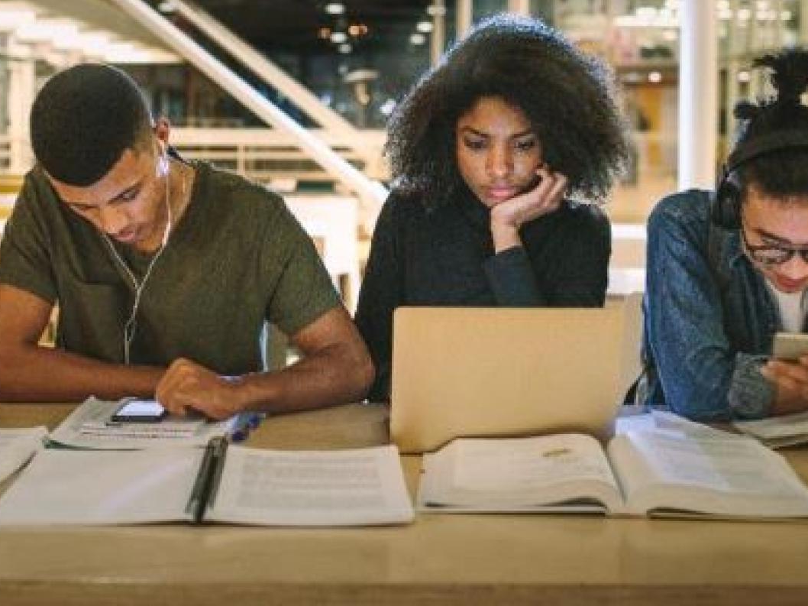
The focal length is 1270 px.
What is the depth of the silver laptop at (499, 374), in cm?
148.3
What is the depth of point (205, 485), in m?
1.306
